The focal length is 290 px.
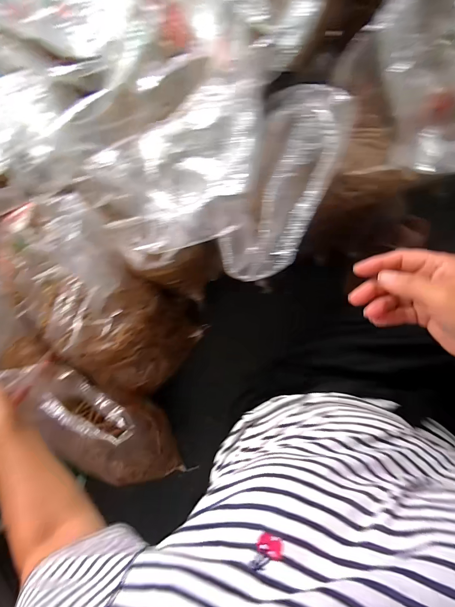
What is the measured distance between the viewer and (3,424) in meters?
0.42

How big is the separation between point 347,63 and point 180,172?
30.9cm

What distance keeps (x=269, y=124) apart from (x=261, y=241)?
182 millimetres

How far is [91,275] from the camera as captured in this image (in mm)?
503

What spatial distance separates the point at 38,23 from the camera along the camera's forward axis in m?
0.51

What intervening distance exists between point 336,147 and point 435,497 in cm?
38.3

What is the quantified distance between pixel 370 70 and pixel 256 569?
0.61 meters

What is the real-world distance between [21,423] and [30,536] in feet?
0.52

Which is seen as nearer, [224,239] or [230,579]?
[230,579]

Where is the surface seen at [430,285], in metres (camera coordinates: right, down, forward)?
(0.168, -0.015, 0.240)

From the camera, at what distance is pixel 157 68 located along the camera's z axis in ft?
1.31

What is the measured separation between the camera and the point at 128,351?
1.932 ft

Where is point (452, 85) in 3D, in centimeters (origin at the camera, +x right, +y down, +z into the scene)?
(30.8, -29.9, 39.9)

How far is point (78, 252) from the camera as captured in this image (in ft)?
1.56

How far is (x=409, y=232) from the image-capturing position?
651 mm

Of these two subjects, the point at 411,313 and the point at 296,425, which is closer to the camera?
the point at 411,313

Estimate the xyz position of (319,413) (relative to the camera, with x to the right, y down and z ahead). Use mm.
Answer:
(104, 124, 327)

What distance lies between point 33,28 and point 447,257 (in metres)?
0.74

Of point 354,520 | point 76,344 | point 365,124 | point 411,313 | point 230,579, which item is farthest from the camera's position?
point 76,344

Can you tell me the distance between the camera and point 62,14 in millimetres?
546

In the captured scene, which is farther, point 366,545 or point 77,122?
point 77,122

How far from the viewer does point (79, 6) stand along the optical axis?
558 millimetres

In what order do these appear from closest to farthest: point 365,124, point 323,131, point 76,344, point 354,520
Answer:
point 354,520 < point 323,131 < point 365,124 < point 76,344
